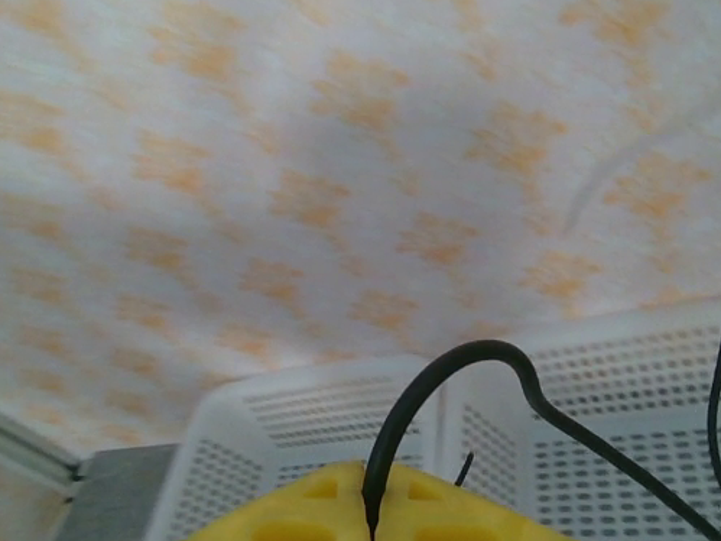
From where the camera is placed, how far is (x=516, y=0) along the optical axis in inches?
10.72

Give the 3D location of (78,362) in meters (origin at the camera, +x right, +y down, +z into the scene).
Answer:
(-0.297, 0.097, 0.601)

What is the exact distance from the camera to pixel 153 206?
414 millimetres

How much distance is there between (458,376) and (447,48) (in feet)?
0.855

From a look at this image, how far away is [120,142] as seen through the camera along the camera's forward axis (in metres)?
0.374

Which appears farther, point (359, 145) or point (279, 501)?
point (359, 145)

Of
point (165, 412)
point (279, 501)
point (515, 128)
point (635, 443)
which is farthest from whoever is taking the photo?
point (165, 412)

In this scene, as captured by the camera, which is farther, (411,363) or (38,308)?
(38,308)

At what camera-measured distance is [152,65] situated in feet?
1.079

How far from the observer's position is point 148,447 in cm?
73.0

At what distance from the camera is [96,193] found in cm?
41.3

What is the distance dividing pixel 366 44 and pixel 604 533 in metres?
0.388

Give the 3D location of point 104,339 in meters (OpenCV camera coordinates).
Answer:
(-0.252, 0.068, 0.562)

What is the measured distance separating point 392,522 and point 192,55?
30.9 centimetres

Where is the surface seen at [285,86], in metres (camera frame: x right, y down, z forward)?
(-0.043, -0.105, 0.326)

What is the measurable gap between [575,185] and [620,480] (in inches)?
9.83

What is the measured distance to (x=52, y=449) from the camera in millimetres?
779

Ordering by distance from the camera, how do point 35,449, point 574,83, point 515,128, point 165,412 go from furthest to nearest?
point 35,449 > point 165,412 > point 515,128 > point 574,83

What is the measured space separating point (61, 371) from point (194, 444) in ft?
0.629

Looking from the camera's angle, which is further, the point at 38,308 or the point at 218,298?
the point at 38,308

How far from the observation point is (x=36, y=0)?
308 millimetres

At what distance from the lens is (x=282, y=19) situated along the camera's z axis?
11.69 inches

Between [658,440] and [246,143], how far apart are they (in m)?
0.392
